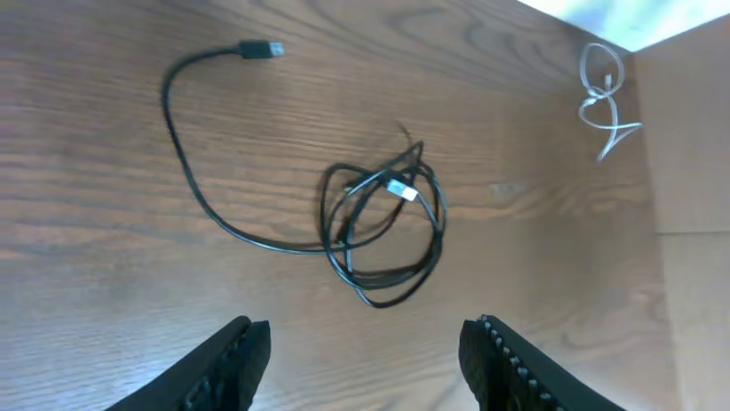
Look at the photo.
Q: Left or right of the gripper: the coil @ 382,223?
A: right
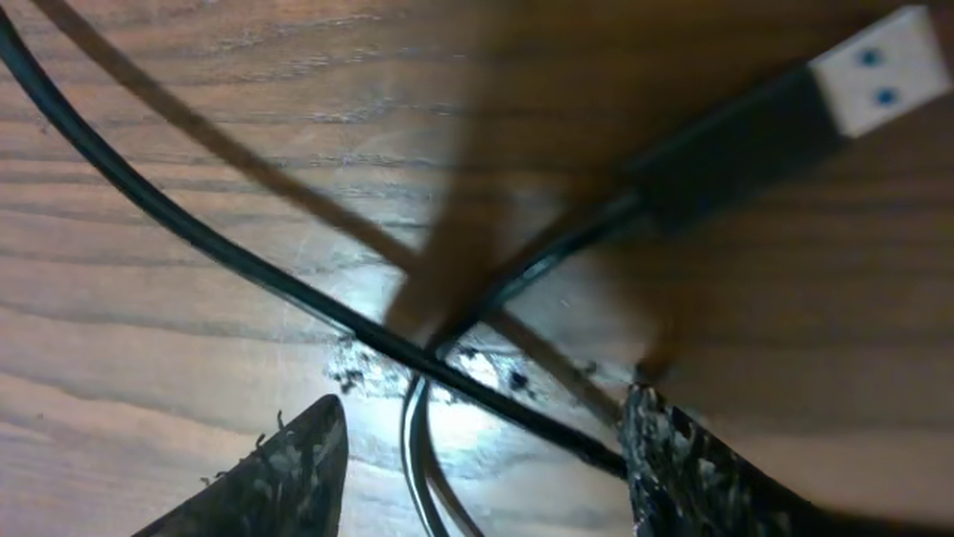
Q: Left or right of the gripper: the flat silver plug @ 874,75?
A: right
